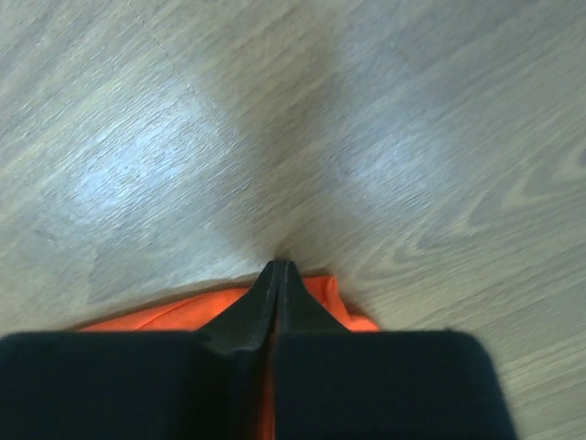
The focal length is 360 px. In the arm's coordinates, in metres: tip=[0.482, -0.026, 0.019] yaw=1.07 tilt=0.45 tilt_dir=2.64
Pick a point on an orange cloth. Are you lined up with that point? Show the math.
Orange cloth: pixel (189, 313)
Spot straight below the gripper: (281, 265)
Offset right in the image ~ -0.040 m
Offset up in the image ~ -0.022 m
Image right, in the arm's axes = (cos(yaw), sin(yaw)) = (cos(1.07), sin(1.07)) = (0.480, 0.877)
Image up, in the arm's axes = (-sin(yaw), cos(yaw)) = (-0.877, 0.480)
Move = offset right * image right + offset up * image up = -0.040 * (0.480, 0.877) + (-0.022) * (-0.877, 0.480) = (0.000, -0.046) m
Target = tip + move = (0.482, -0.026) + (0.000, -0.046) = (0.482, -0.072) m
Length of the move = sqrt(0.000**2 + (-0.046)**2) = 0.046 m
Lined up (within 0.02 m)? 0.046 >= 0.02, so no
